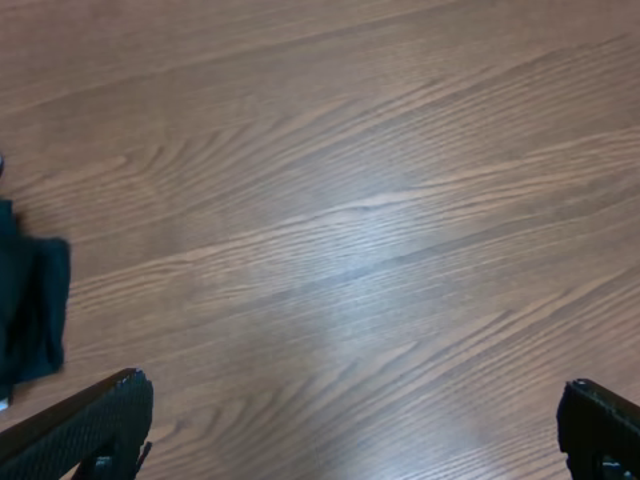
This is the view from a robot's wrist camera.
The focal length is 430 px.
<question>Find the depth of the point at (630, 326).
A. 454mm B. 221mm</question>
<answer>A</answer>
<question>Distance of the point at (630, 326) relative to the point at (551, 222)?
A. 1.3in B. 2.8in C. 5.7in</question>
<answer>C</answer>
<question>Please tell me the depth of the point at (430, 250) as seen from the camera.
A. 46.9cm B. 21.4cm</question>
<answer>A</answer>
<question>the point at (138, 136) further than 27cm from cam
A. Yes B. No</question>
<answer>A</answer>
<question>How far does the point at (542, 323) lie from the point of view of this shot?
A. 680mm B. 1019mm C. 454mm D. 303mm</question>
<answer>C</answer>
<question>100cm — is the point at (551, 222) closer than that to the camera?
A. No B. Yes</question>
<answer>B</answer>
